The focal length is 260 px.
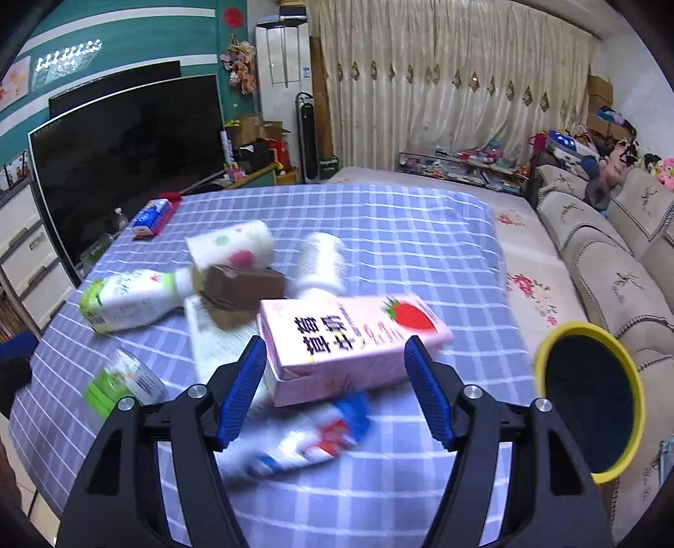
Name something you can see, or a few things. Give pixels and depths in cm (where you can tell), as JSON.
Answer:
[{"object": "sofa", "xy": [611, 270]}, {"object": "pink strawberry milk carton", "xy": [350, 342], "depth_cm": 13.4}]

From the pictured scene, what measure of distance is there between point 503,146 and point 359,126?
1548mm

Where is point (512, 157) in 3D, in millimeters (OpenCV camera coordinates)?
(1800, -1198, 1961)

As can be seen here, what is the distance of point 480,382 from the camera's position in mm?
166

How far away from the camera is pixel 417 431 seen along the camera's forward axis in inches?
5.69

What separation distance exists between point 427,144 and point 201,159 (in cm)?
214.7

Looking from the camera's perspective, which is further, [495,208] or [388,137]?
[388,137]

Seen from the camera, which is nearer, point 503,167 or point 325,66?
point 503,167

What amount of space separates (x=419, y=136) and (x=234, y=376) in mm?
2832

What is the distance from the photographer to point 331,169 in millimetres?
2514

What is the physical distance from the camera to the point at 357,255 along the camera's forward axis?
296 millimetres

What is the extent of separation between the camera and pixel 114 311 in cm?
19.3

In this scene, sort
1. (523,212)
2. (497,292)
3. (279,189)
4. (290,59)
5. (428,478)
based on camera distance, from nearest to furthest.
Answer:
(428,478)
(497,292)
(279,189)
(523,212)
(290,59)

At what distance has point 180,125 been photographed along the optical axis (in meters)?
1.324

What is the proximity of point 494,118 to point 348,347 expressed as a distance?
9.239ft

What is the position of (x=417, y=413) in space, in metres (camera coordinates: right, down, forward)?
(0.057, 0.095, 0.155)

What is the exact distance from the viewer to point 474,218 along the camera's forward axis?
0.357 metres

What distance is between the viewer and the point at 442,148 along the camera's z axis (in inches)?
89.25
